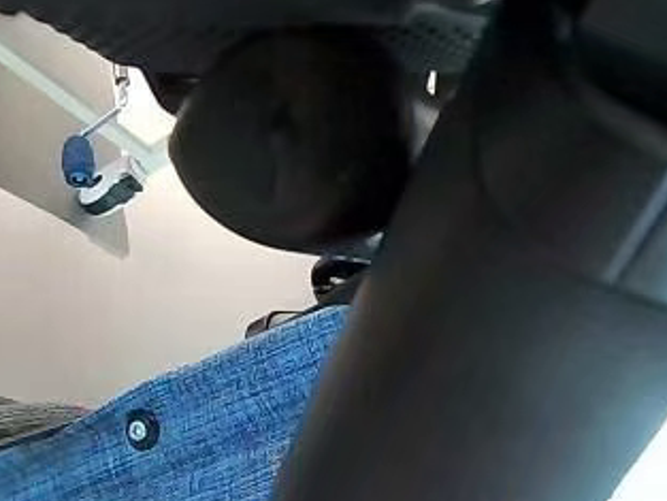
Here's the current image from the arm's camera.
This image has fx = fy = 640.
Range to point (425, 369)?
58 mm.
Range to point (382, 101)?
68 mm.
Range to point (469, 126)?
54 mm.
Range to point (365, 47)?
66 mm.
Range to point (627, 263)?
51 mm.
